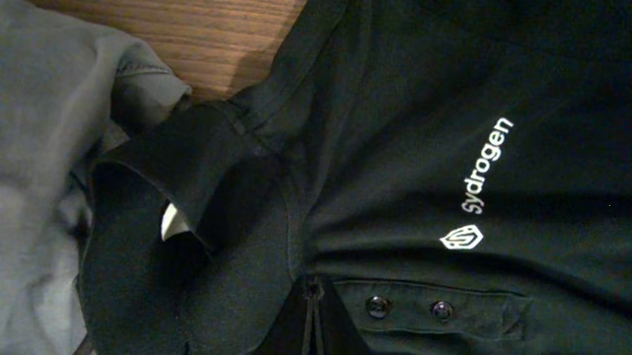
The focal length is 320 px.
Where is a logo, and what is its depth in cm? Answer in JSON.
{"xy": [464, 238], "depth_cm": 17.7}
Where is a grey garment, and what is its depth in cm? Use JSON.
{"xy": [82, 72], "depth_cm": 12.9}
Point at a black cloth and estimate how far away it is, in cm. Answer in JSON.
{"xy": [411, 172], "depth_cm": 17.7}
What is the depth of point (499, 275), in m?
0.181
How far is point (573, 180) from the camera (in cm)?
18.6
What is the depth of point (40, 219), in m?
0.119
